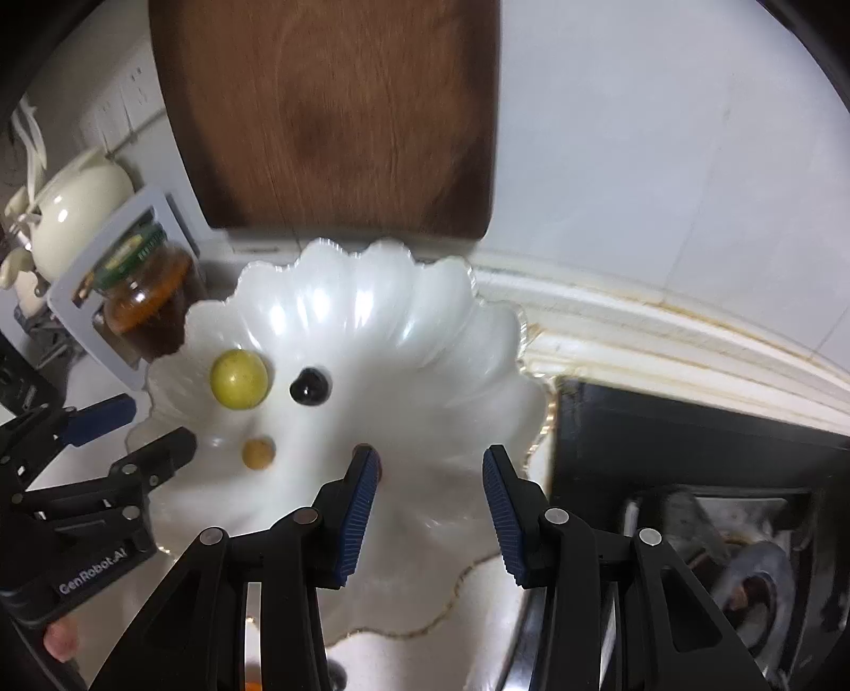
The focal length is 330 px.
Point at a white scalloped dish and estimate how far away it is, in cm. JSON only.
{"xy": [383, 297], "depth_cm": 26.6}
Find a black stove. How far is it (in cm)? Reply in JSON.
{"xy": [690, 478], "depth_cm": 18.2}
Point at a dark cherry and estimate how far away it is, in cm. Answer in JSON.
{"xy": [309, 386], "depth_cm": 22.4}
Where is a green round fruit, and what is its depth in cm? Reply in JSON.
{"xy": [239, 379], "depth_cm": 21.2}
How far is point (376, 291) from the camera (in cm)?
26.6
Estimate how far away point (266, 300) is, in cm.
25.4
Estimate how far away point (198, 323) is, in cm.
22.4
